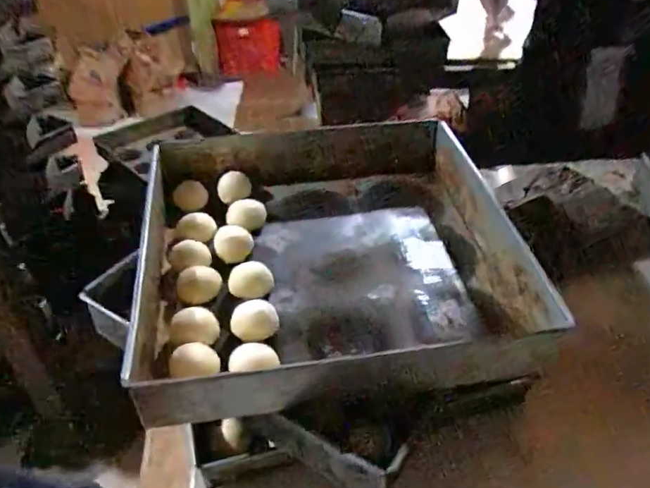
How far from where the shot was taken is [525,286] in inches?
23.90

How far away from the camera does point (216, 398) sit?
46.2 cm

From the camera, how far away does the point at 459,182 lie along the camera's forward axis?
0.759 meters

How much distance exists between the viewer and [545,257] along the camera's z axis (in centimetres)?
85.2

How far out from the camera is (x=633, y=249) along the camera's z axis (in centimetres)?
85.5

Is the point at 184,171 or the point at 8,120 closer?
the point at 184,171

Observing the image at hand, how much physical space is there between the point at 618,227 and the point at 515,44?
1036 mm

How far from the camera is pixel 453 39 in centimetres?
175.6

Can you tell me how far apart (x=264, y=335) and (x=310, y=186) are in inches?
11.06

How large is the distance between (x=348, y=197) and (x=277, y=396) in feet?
1.224

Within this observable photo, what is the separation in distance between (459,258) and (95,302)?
436mm

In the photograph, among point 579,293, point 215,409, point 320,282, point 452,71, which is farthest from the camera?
point 452,71

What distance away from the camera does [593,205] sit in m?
0.891

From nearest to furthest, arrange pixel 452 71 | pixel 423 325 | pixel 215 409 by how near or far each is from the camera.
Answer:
pixel 215 409, pixel 423 325, pixel 452 71

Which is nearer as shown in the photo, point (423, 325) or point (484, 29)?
point (423, 325)

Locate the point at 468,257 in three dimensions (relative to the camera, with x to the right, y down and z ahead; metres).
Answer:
(0.177, 0.017, 0.665)

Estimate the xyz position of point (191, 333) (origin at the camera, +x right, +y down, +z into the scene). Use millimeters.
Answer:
(-137, 91, 547)

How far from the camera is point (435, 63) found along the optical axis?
170.0 cm

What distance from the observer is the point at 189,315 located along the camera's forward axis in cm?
55.3

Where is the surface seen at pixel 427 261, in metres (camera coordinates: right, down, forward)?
(0.126, 0.022, 0.662)

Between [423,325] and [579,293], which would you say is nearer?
[423,325]

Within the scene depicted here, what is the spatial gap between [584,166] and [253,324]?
848 mm

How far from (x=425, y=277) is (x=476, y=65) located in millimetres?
1114
